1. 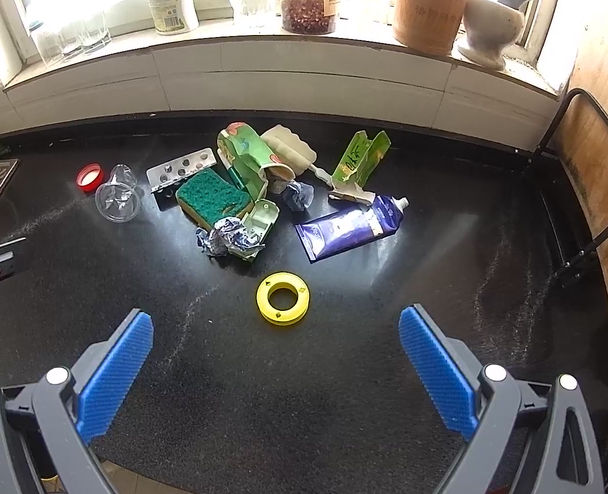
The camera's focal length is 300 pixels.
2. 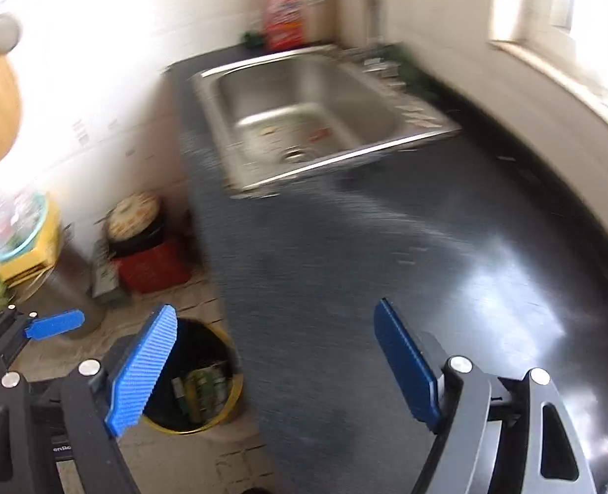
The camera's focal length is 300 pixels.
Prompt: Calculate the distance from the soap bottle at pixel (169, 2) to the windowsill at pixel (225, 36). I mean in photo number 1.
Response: 4.4 inches

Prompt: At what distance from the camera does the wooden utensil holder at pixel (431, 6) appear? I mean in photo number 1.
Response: 10.3 inches

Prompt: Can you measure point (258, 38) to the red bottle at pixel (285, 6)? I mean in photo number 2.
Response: 5.9 inches

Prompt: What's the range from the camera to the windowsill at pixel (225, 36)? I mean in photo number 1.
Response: 13.2 inches

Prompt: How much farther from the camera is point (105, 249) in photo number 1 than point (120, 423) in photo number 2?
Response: 11.8 inches

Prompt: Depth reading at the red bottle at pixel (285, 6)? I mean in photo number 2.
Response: 24.8 inches

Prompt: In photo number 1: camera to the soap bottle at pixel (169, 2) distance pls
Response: 11.7 inches

